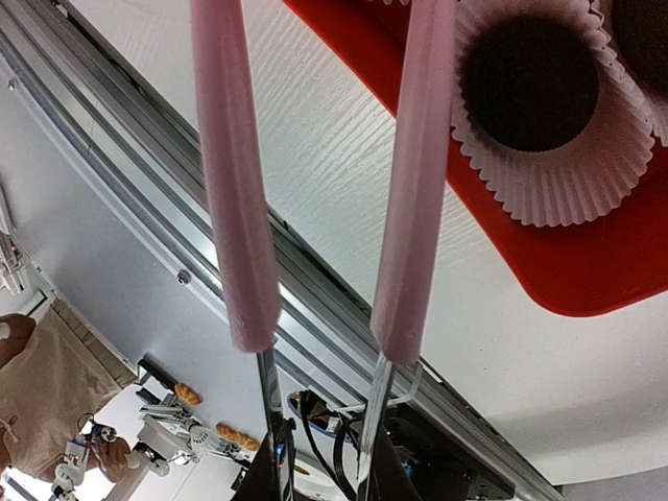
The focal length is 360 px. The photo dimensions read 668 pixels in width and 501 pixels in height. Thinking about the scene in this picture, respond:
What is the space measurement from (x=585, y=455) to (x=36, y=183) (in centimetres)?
61.3

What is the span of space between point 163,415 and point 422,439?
23.84 inches

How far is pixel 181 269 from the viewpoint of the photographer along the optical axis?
24.8 cm

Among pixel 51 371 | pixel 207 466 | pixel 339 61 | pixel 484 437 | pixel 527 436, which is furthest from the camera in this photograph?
pixel 207 466

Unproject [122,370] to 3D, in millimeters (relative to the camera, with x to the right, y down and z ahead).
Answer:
(-492, 287, 739)

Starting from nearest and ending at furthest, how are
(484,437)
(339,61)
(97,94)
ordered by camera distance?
1. (339,61)
2. (97,94)
3. (484,437)

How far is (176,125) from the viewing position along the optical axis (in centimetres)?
19.4

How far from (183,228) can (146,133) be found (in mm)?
67

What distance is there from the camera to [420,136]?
0.061 metres

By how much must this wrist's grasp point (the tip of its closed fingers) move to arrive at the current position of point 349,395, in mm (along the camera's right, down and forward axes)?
(19, 62, 176)

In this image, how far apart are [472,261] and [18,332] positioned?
3.311ft

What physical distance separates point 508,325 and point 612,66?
143mm

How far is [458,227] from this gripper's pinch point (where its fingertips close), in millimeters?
106

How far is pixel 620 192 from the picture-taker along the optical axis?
3.52 inches

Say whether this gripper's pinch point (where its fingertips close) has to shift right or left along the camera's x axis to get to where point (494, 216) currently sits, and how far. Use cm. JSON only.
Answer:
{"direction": "right", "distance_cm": 4.9}

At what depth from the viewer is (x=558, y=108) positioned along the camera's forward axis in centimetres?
9.4

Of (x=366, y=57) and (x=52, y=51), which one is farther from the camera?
(x=52, y=51)

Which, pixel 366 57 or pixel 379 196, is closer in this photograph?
pixel 366 57

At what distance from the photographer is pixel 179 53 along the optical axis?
155mm

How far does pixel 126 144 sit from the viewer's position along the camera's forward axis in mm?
199

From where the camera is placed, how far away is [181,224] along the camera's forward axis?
0.222 metres

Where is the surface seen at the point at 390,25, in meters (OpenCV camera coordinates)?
(0.021, -0.075, 0.102)

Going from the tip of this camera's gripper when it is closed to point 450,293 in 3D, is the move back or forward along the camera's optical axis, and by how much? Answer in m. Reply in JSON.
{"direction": "forward", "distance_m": 0.087}

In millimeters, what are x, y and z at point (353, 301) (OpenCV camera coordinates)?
(17, 31, 220)

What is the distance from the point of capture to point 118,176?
0.732 ft

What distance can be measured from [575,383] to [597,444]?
0.101 meters

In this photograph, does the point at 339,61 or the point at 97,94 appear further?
the point at 97,94
